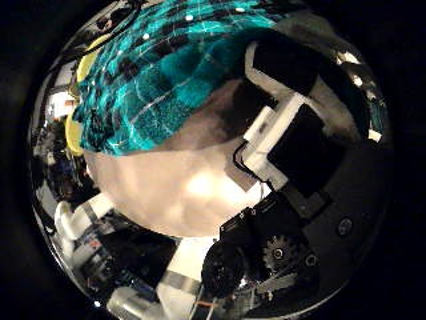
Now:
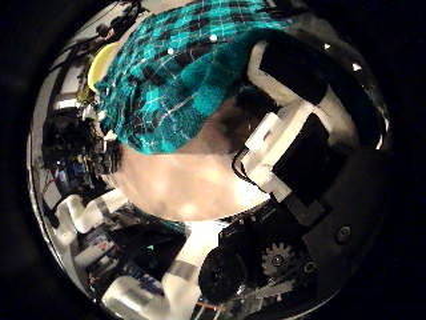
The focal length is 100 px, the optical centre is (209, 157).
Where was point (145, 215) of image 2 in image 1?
[132, 221]
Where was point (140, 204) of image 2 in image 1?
[124, 211]
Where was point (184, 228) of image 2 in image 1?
[173, 236]
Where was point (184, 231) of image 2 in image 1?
[174, 238]
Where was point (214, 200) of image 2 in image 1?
[204, 215]
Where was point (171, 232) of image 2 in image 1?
[161, 238]
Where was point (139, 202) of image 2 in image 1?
[122, 208]
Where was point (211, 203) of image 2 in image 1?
[200, 217]
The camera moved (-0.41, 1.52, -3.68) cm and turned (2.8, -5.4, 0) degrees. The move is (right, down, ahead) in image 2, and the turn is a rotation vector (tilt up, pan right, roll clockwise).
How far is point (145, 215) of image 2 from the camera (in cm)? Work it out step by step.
Same point in image 1: (132, 221)
Lens distortion: too large to triangulate
Depth ≈ 37.8 cm
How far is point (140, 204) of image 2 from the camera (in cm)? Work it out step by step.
Same point in image 1: (124, 211)
Lens distortion: too large to triangulate
Depth ≈ 25.8 cm
